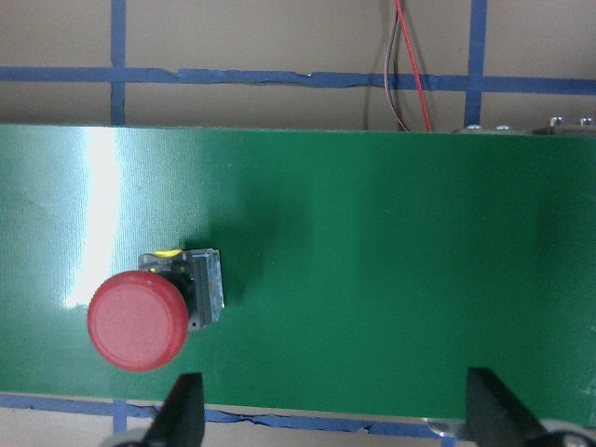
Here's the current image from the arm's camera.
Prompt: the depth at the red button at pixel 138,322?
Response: 6.5 inches.

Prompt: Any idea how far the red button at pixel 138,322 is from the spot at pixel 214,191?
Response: 3.2 inches.

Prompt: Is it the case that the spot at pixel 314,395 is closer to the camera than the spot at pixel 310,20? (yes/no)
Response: Yes.

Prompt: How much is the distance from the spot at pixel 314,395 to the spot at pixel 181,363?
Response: 2.9 inches.

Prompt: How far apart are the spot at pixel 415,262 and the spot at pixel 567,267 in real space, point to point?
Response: 3.0 inches.

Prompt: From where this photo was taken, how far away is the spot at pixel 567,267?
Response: 8.4 inches.

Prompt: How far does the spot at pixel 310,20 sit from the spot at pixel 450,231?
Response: 6.4 inches.

